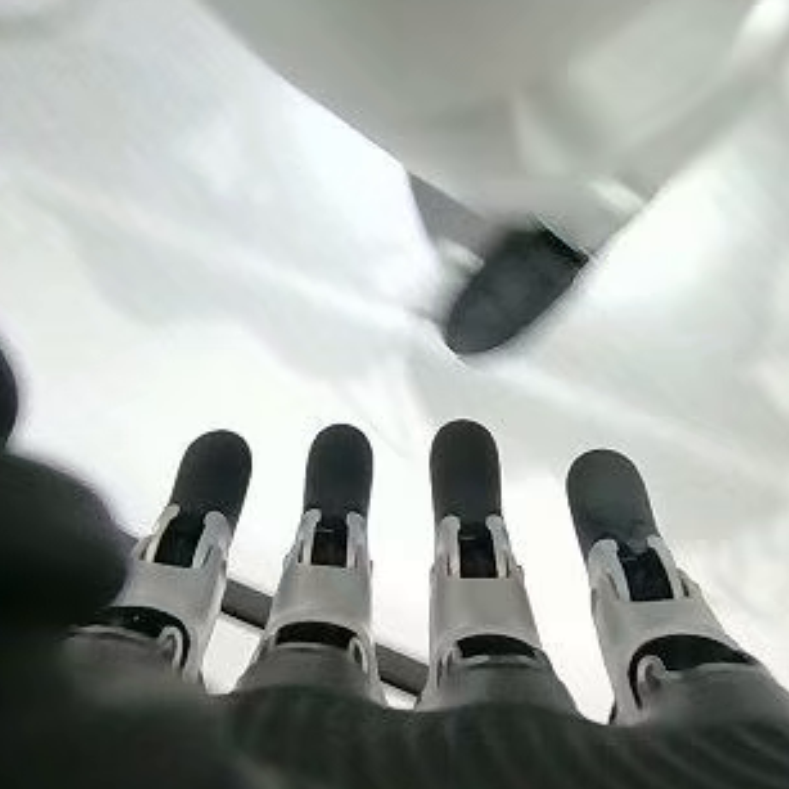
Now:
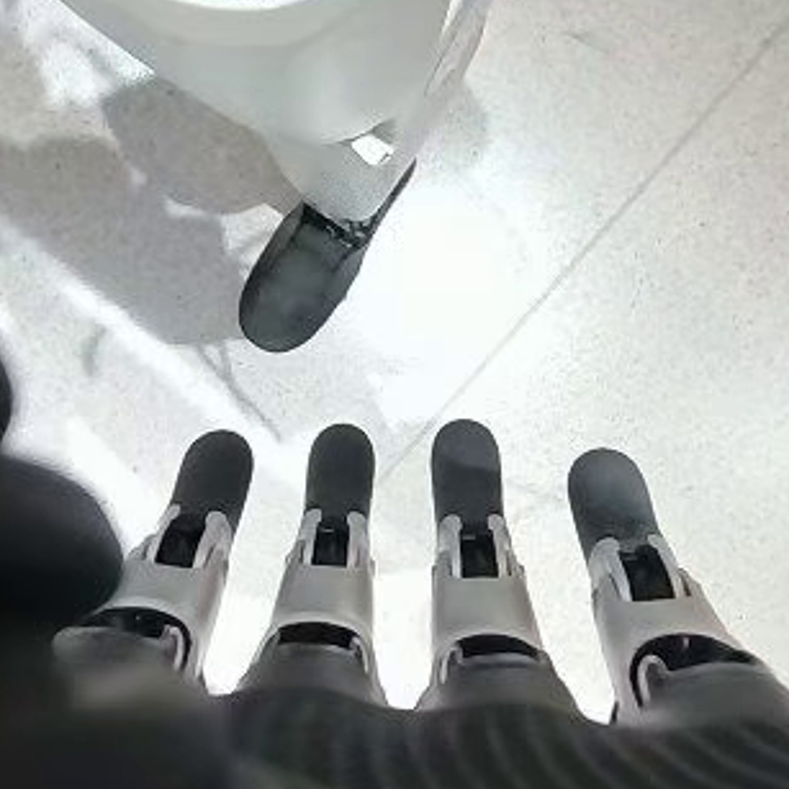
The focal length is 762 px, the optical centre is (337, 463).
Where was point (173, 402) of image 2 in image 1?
[549, 427]
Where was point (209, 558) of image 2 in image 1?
on the gripper
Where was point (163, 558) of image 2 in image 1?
on the gripper
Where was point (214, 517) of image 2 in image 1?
on the gripper
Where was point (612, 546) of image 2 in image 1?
on the gripper
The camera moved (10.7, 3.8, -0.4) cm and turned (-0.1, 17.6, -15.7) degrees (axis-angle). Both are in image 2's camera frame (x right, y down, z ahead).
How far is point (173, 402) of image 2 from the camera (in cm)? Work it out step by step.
In image 1: (549, 427)
Lens distortion: small
Without the rotation = (549, 427) rotated by (0.1, -17.6, 15.7) degrees = (314, 452)
Disparity in x = 314 - 173 = 141 px
Pixels from centre = 314 - 337 = -23 px
Depth = (focal length * move right - pixels from centre * move ahead) / disparity = (762 * 10.7 - (-23) * (-0.4)) / 141 = (8153.4 - 9.2) / 141 = 8144.2 / 141 = 57.8 cm
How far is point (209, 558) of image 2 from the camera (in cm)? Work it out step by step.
In image 1: it moves with the camera, so can't triangulate
Estimated depth: about 11.5 cm
